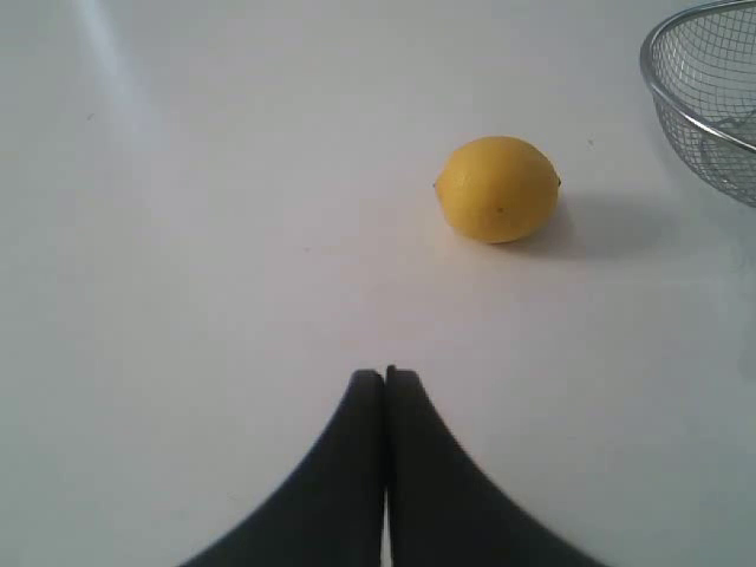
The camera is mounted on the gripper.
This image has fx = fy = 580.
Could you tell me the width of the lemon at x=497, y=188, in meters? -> Roughly 0.060 m.
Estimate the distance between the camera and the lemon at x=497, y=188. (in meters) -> Roughly 0.281 m.
